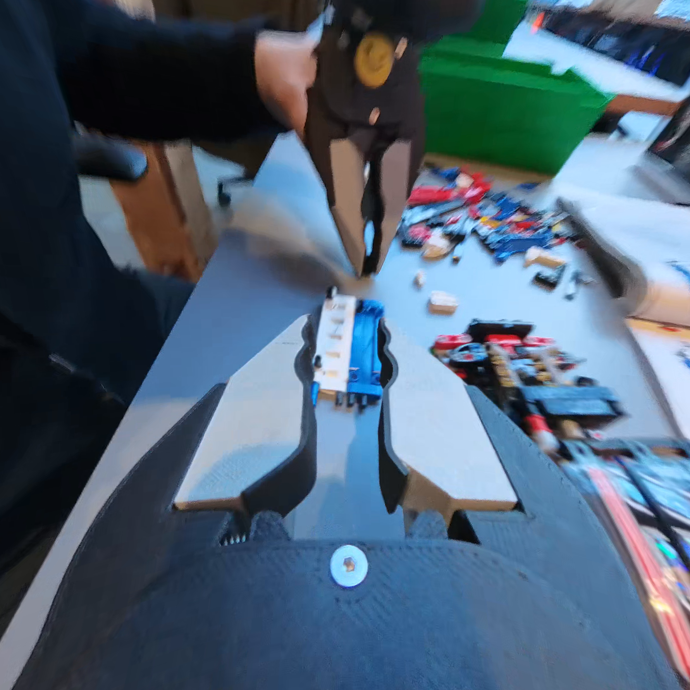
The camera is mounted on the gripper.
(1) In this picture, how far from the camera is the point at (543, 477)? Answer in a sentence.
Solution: The point at (543, 477) sits 6.7 centimeters from the camera.
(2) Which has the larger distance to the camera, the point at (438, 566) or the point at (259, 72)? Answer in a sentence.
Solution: Between the point at (438, 566) and the point at (259, 72), the greater distance from the camera belongs to the point at (259, 72).
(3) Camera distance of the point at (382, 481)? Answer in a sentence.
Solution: The depth of the point at (382, 481) is 7.9 centimeters.
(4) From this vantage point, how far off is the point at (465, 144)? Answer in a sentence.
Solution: The scene depth at the point at (465, 144) is 47.1 centimeters.
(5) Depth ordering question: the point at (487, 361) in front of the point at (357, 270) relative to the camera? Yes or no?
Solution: yes
